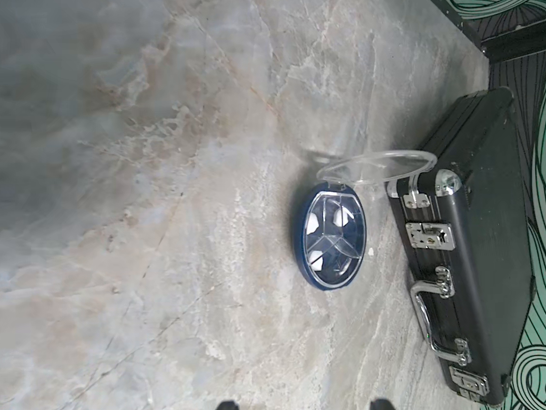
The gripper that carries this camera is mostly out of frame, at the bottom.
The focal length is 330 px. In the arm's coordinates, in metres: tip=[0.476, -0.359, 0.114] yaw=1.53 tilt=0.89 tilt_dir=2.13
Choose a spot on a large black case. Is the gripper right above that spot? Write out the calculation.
Large black case: at (459, 209)
Where the gripper would land: (162, 327)
Offset right in the image ≈ 0.228 m
Offset up in the image ≈ 0.058 m
Image right, in the arm's axes = (cos(yaw), sin(yaw)) = (cos(1.53), sin(1.53)) = (0.041, 0.999)
Image up, in the arm's axes = (-sin(yaw), cos(yaw)) = (-0.999, 0.041)
Move = offset right * image right + offset up * image up = 0.228 * (0.041, 0.999) + 0.058 * (-0.999, 0.041) = (-0.049, 0.230) m
New position = tip + move = (0.476, -0.359) + (-0.049, 0.230) = (0.427, -0.129) m
Distance to move = sqrt((-0.049)^2 + 0.230^2) = 0.235 m
Lined up (within 0.02 m)? 0.235 >= 0.02, so no
